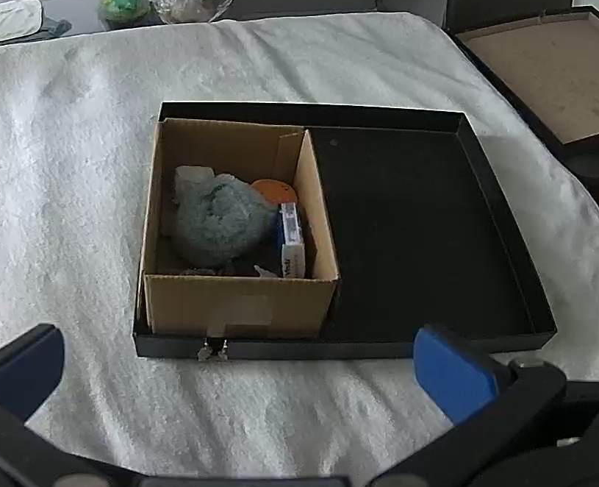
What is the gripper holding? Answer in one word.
Nothing

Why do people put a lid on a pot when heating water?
A lid keeps heat in, so the water boils sooner.

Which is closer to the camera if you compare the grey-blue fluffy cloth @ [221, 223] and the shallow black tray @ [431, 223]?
The grey-blue fluffy cloth.

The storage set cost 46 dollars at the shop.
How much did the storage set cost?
46 dollars

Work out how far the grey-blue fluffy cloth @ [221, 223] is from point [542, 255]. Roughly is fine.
38 centimetres.

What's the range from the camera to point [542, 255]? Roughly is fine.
60 centimetres.

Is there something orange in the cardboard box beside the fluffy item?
Yes, there is.

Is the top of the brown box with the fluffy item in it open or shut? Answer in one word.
Open

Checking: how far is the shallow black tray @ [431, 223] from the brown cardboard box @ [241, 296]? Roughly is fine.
29 centimetres.

